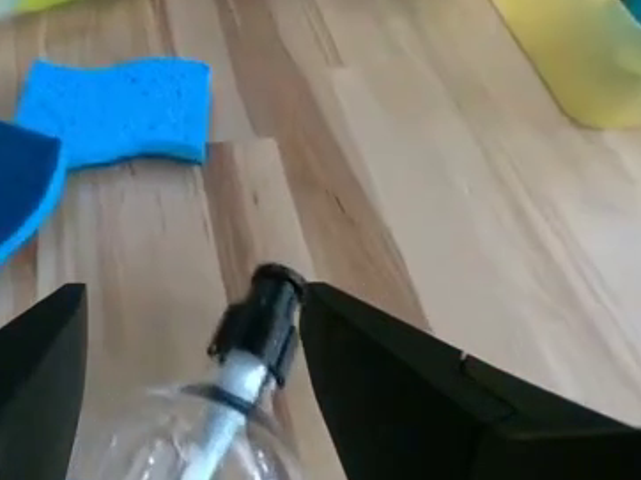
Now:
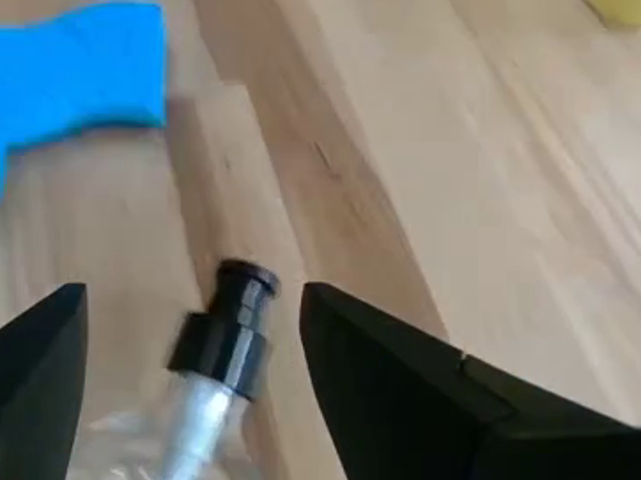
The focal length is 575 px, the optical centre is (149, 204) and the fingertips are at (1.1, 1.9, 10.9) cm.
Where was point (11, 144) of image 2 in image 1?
[69, 163]
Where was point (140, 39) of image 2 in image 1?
[189, 91]
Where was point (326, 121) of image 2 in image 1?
[343, 176]
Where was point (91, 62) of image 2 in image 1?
[146, 104]
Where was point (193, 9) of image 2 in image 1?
[232, 74]
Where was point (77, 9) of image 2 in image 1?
[134, 61]
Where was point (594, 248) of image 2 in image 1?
[565, 301]
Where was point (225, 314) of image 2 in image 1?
[264, 304]
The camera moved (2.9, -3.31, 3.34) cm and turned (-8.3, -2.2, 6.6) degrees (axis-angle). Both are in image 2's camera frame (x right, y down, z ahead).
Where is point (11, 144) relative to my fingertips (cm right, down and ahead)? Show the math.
Same point in image 1: (69, 163)
Lens distortion: small
Corrected for the turn = (69, 163) rotated by (8.3, 2.2, -6.6) degrees = (81, 87)
Shift in x = 81 - 11 = 70 px
Pixels from centre = 81 - 149 = -68 px
Depth = (focal length · move right - pixels from centre · move ahead) / shift = (575 · 2.9 - (-68) · 3.34) / 70 = (1667.5 - (-227.12)) / 70 = 1894.62 / 70 = 27.1 cm
Right of the camera = (x - centre x) · depth / focal length = (11 - 149) · 27.1 / 575 = -6.5 cm
Down from the camera = (y - centre y) · depth / focal length = (144 - 204) · 27.1 / 575 = -2.8 cm
From the fingertips = (right, down, depth) - fingertips = (-6.5, -2.8, 27.1) - (1.1, 1.9, 10.9) = (-7.6, -4.7, 16.2) cm
Between the fingers? no
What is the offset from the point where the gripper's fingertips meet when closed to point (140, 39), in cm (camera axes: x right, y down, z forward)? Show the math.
Same point in image 1: (189, 91)
Lens distortion: small
Corrected for the turn = (189, 91) rotated by (8.3, 2.2, -6.6) degrees = (195, -4)
Shift in x = 195 - 140 = 55 px
Pixels from centre = 195 - 149 = 46 px
Depth = (focal length · move right - pixels from centre · move ahead) / shift = (575 · 2.9 - 46 · 3.34) / 55 = (1667.5 - 153.64) / 55 = 1513.86 / 55 = 27.5 cm
Right of the camera = (x - centre x) · depth / focal length = (140 - 149) · 27.5 / 575 = -0.4 cm
Down from the camera = (y - centre y) · depth / focal length = (39 - 204) · 27.5 / 575 = -7.9 cm
From the fingertips = (right, down, depth) - fingertips = (-0.4, -7.9, 27.5) - (1.1, 1.9, 10.9) = (-1.5, -9.8, 16.6) cm
Between the fingers? no
